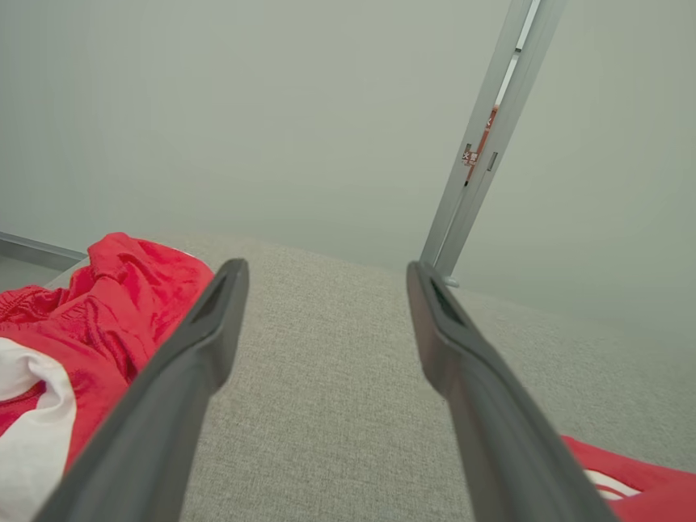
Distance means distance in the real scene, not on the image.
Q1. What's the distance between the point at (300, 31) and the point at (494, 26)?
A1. 12.4 in

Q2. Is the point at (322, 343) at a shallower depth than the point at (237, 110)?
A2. yes

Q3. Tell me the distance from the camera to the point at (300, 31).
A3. 25.8 in

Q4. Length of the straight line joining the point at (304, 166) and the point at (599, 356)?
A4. 21.6 in

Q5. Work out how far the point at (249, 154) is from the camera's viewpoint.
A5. 29.5 in

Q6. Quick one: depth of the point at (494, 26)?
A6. 25.2 in

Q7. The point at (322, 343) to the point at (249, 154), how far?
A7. 20.6 in

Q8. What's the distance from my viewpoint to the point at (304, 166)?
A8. 29.7 in

